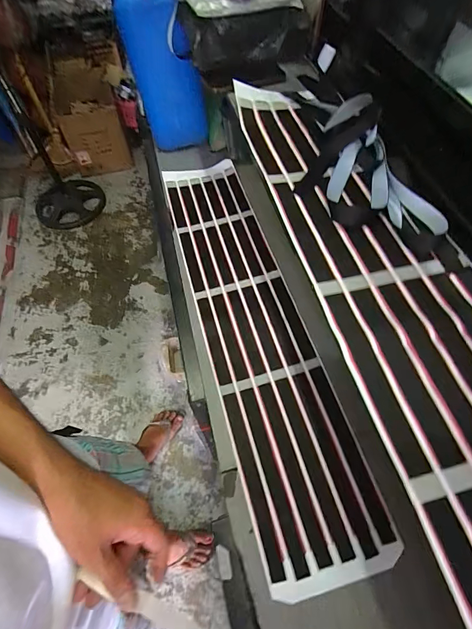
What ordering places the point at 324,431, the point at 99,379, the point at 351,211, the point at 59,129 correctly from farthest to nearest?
the point at 59,129
the point at 99,379
the point at 324,431
the point at 351,211

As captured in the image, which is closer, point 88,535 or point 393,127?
point 88,535

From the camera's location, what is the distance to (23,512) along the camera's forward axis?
30.5 cm

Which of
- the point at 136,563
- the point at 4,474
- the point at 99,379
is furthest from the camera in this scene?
the point at 99,379

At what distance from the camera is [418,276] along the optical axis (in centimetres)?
42.7

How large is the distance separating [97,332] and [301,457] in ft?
4.344

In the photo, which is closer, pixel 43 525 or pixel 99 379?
pixel 43 525

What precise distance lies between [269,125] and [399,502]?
2.200 ft

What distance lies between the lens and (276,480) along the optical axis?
584mm

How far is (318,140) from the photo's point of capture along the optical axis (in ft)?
1.885

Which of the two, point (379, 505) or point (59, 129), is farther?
point (59, 129)

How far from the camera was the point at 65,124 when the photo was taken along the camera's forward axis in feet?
7.194

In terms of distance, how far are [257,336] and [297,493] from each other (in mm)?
301

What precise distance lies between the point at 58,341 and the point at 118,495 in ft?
4.838

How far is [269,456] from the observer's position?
0.605 metres

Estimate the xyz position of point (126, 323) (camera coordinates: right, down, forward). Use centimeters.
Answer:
(-53.9, 4.3, 167.3)

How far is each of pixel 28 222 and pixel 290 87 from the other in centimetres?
190.1

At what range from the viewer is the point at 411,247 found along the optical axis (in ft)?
1.473

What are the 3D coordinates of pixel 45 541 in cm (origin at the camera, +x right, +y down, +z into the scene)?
(-18.3, 21.8, 32.6)

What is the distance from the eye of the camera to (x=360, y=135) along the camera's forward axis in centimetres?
52.2

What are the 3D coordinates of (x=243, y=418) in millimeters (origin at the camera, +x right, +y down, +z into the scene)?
(15, 195, 637)

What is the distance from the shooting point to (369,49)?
59.5cm

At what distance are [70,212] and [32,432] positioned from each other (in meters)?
2.054
